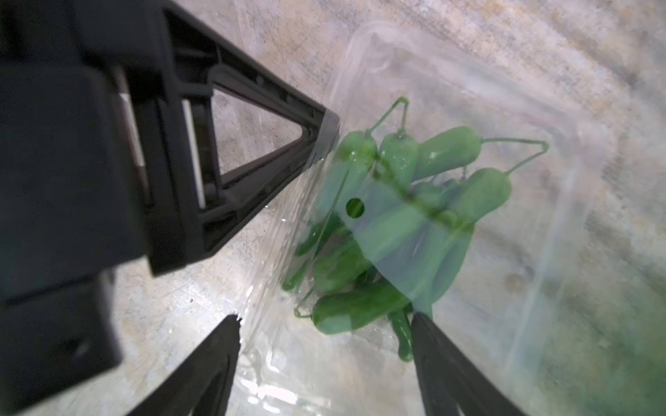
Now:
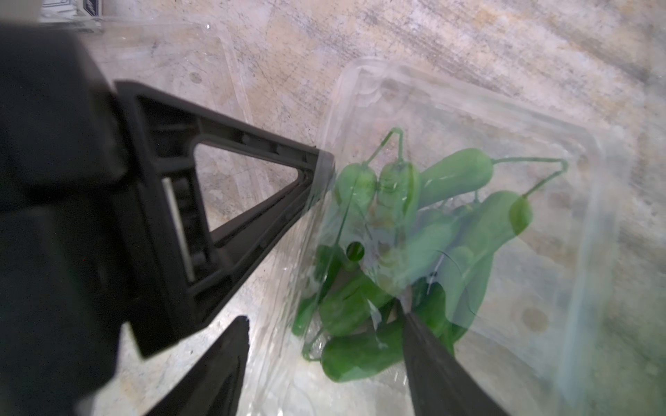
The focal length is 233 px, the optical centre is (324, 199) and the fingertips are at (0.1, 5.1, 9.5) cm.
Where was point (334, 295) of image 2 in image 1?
[327, 255]
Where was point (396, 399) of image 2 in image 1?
[378, 354]
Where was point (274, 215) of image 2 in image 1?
[278, 166]
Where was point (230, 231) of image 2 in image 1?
[235, 177]
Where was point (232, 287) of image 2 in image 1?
[237, 224]
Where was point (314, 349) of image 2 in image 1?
[305, 305]
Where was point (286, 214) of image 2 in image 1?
[290, 166]
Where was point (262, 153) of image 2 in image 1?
[273, 98]
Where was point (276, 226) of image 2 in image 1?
[280, 176]
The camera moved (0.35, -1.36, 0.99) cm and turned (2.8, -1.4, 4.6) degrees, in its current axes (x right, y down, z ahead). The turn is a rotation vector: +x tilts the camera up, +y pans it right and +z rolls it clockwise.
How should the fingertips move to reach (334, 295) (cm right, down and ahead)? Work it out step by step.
Same point in image 1: (327, 255)
Lens distortion: small, but non-square pixels can throw off triangulation
Depth by eye: about 12.5 cm
Right of the camera: about 0.5 cm
Down from the camera: about 4.8 cm
From the fingertips = (right, down, depth) - fingertips = (0.5, 4.8, 12.5) - (0.1, 5.1, 9.5) = (0.4, -0.3, 3.0) cm
Between the fingers? no
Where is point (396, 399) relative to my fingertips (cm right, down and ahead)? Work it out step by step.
Same point in image 1: (378, 354)
Lens distortion: small
Corrected for the turn = (378, 354) rotated by (-2.8, 1.4, -4.6) degrees = (399, 367)
Disparity in y = 367 - 399 = -32 px
Pixels from centre = 367 - 199 = 168 px
Depth = (focal length * move down - pixels from centre * move ahead) / disparity = (233 * (-1.36) - 168 * 0.99) / (-32) = (-316.88 - 166.32) / (-32) = -483.2 / (-32) = 15.1 cm
Right of the camera: about 4.7 cm
Down from the camera: about 12.1 cm
From the fingertips = (right, down, depth) - fingertips = (4.7, 12.1, 15.1) - (0.1, 5.1, 9.5) = (4.6, 7.0, 5.6) cm
Between the fingers? no
